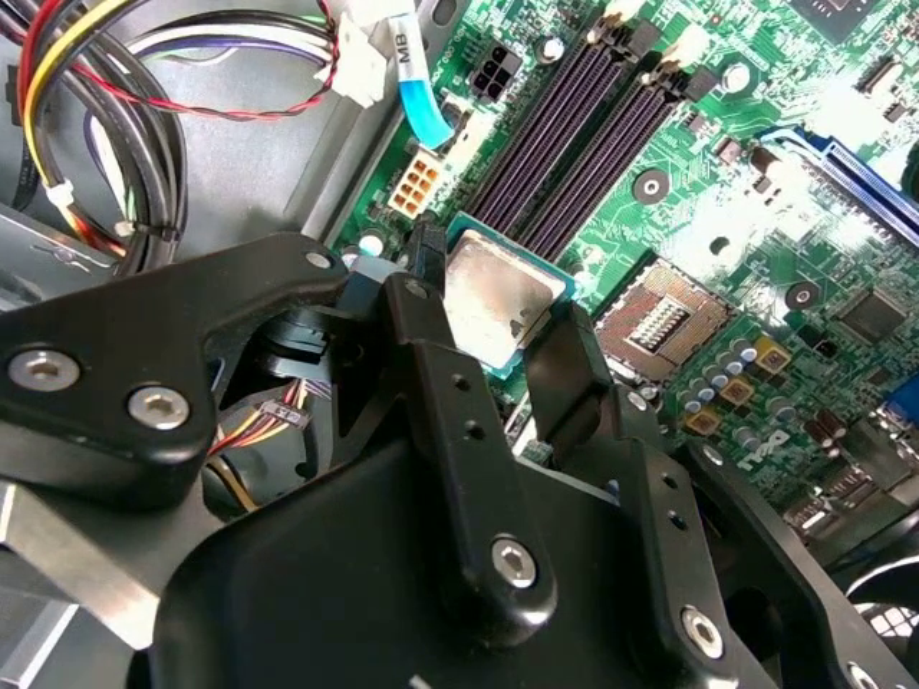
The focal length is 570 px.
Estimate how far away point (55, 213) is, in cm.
19.9
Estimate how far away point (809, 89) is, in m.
0.171
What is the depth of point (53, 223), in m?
0.200
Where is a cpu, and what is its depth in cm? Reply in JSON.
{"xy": [496, 297], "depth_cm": 15.2}
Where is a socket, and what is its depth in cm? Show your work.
Pixel: (662, 319)
Opposite edges: (626, 365), (693, 281)
Span in the image = √((693 − 626)² + (365 − 281)²) = 107 px
Physical span ≈ 4.0 cm
Depth = focal length × physical span / span in the image = 570 × 4.0 / 107 = 21.3 cm
